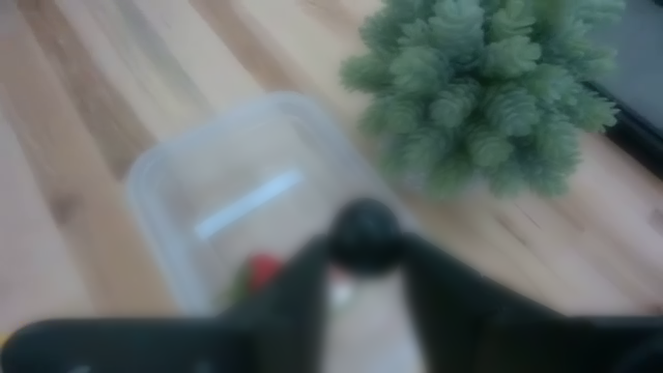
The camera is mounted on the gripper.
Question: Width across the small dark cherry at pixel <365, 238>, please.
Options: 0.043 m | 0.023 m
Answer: 0.023 m

